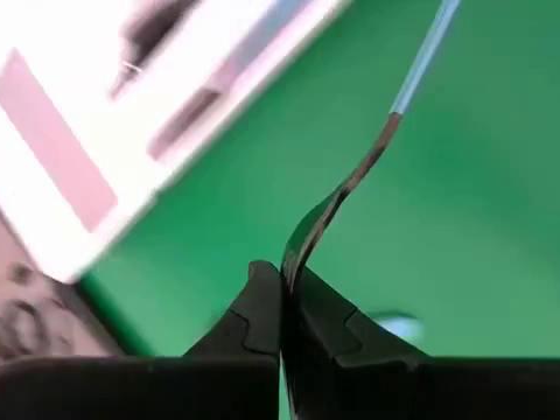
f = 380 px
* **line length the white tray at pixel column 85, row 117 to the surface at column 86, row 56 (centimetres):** 5.2
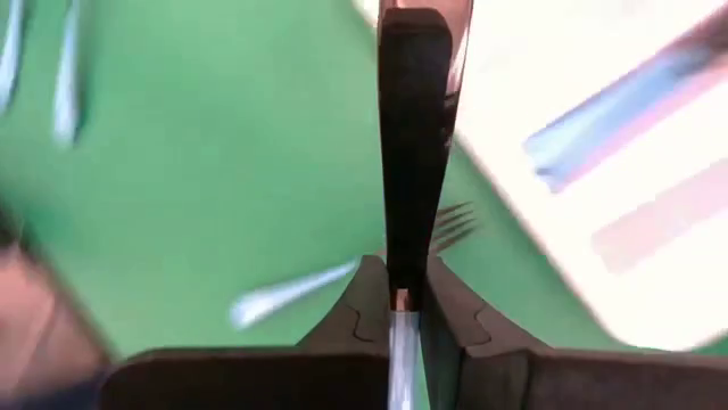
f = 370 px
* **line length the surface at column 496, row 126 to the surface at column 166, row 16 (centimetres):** 24.1
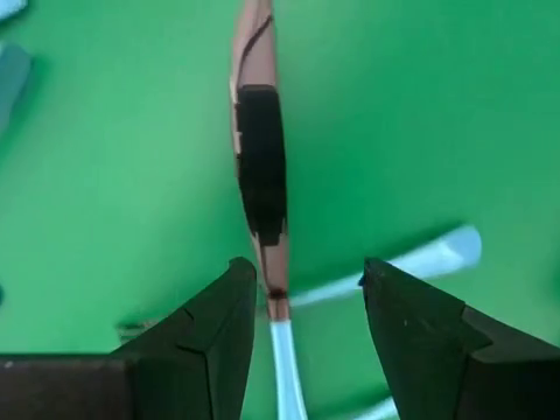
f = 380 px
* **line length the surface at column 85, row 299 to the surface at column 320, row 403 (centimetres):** 12.1
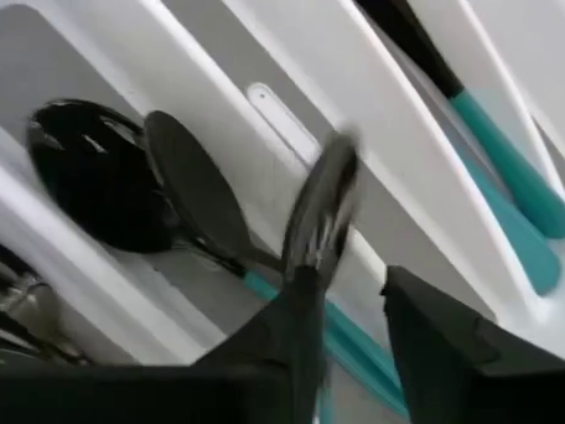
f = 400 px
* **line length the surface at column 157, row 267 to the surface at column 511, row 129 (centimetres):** 18.3
